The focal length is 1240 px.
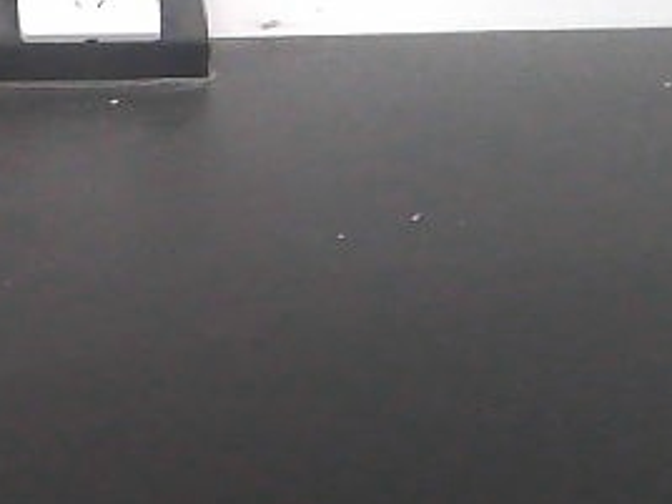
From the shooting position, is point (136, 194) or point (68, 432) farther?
point (136, 194)

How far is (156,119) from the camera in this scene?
27.48 inches

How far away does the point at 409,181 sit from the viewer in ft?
2.100

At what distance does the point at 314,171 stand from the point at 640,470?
0.272 m

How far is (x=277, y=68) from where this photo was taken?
0.795 meters

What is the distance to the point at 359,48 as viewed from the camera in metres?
0.842

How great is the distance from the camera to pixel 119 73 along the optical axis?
0.748m

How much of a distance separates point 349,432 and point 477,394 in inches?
2.23

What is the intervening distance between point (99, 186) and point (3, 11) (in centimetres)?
18.9

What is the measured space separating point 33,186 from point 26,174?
0.016 m

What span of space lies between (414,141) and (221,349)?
0.844 feet

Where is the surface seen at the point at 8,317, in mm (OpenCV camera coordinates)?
(-129, 26, 479)

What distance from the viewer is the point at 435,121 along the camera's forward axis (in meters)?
0.726

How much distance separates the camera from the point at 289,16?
0.857 m

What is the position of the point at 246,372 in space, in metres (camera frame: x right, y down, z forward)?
(-0.033, 0.045, 0.458)

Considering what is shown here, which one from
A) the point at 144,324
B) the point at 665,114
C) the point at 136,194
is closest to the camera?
the point at 144,324

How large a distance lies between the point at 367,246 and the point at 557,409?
5.57 inches

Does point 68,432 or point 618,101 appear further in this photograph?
point 618,101

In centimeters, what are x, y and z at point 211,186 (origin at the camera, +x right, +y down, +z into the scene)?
(-6.2, -3.3, 61.8)

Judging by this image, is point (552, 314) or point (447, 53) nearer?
point (552, 314)

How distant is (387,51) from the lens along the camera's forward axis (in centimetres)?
84.0

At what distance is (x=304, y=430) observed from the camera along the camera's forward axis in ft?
1.405

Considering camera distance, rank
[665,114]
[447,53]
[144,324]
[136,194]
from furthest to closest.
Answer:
[447,53], [665,114], [136,194], [144,324]
